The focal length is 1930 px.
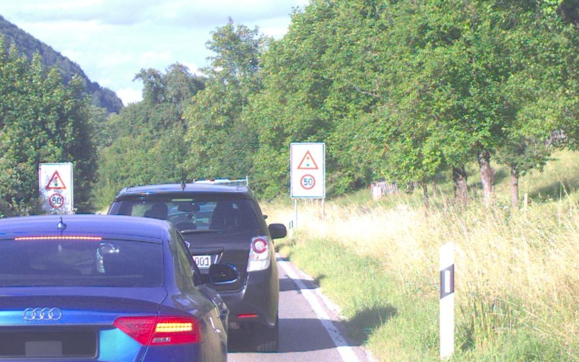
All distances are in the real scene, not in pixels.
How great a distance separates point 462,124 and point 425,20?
97.1 inches

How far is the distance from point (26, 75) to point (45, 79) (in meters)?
0.79

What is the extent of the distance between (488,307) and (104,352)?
826cm

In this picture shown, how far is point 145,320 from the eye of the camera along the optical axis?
31.2ft

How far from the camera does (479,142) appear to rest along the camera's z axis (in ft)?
142

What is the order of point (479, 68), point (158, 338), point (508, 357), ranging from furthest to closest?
point (479, 68) → point (508, 357) → point (158, 338)

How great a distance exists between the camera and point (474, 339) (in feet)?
56.8

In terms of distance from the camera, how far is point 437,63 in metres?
44.2

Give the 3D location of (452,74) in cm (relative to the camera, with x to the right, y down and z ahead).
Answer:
(363, -236, 4315)

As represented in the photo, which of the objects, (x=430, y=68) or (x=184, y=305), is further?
(x=430, y=68)

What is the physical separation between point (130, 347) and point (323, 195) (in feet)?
202

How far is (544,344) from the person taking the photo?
48.7 feet

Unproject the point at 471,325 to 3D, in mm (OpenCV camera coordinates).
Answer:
(1690, 1331, 17878)

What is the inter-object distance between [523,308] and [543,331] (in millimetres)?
2698

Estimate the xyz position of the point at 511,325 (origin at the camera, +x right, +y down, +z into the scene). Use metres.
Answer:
(1.98, 1.28, 17.16)

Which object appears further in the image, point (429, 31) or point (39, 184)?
point (39, 184)

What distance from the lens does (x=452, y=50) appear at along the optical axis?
43395 mm

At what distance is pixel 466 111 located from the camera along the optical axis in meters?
44.3

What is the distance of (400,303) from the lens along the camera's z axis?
23127mm

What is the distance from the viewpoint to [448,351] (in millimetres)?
17413

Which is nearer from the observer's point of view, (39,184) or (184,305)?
(184,305)

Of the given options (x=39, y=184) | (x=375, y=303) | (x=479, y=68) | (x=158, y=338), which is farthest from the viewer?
(x=39, y=184)

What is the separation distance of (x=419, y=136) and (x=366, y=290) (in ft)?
72.5
